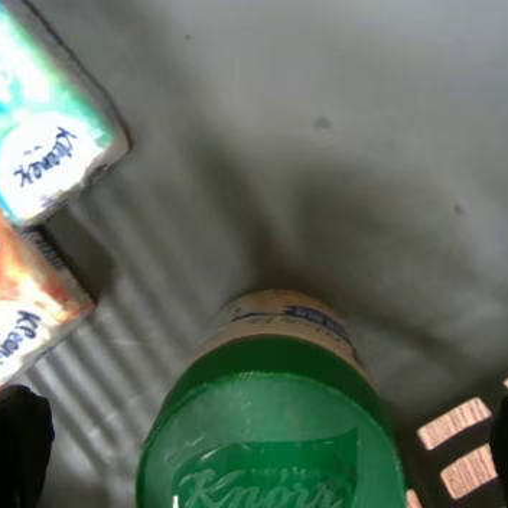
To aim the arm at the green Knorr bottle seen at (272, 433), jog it 2 millimeters right and 7 millimeters down.
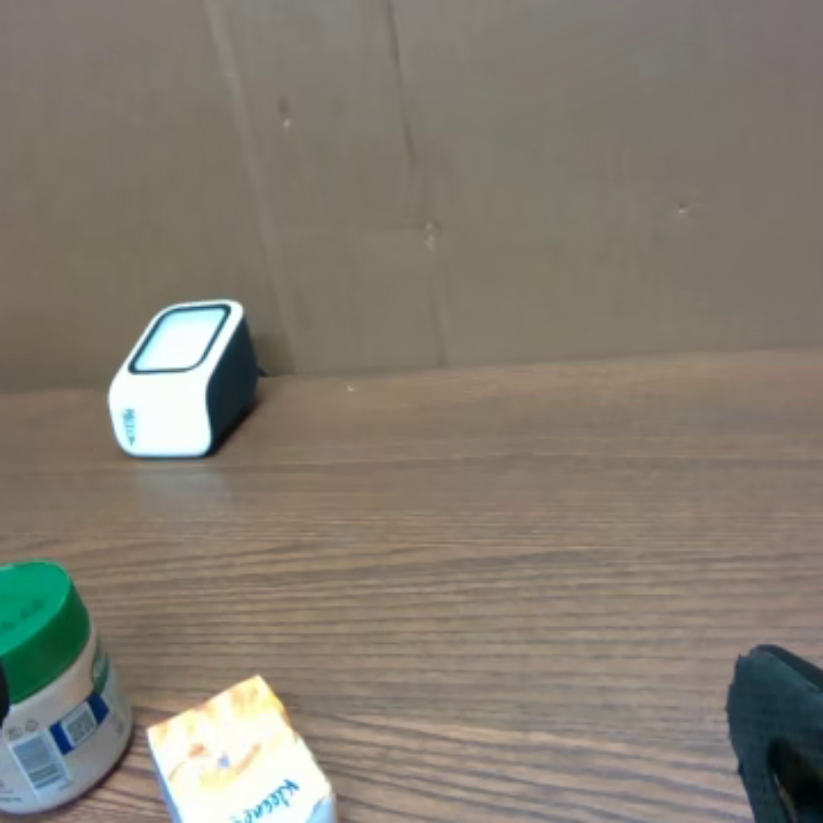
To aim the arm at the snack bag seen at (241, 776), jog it 52 millimeters left and 166 millimeters down.
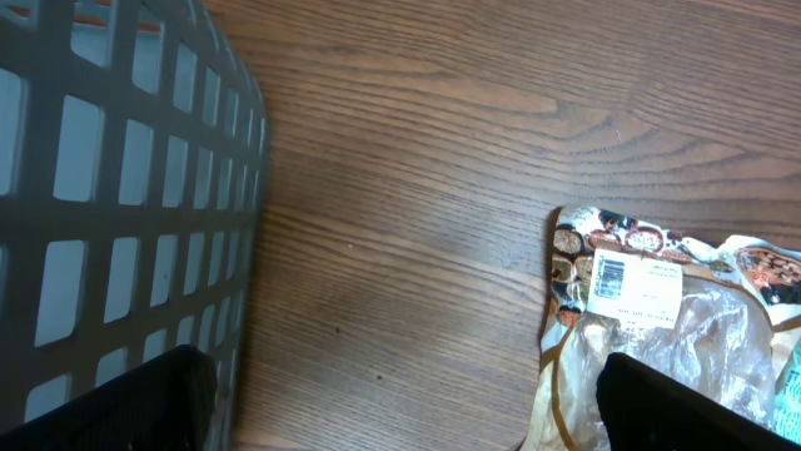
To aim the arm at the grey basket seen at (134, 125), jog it 87 millimeters left and 44 millimeters up.
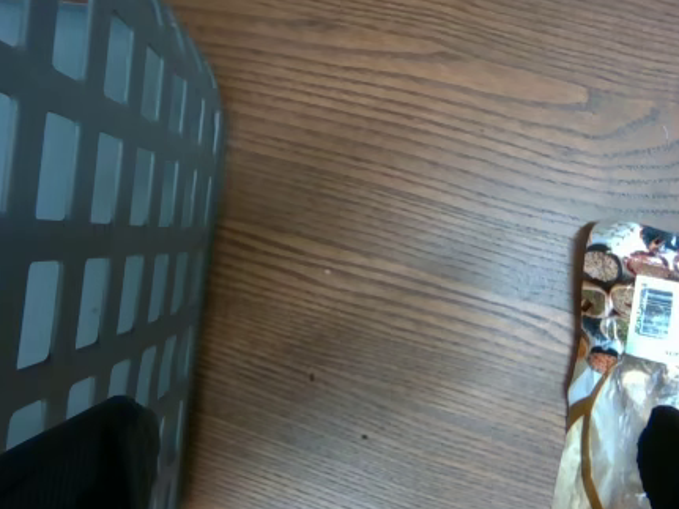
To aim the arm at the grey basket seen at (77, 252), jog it 92 millimeters left and 5 millimeters up.
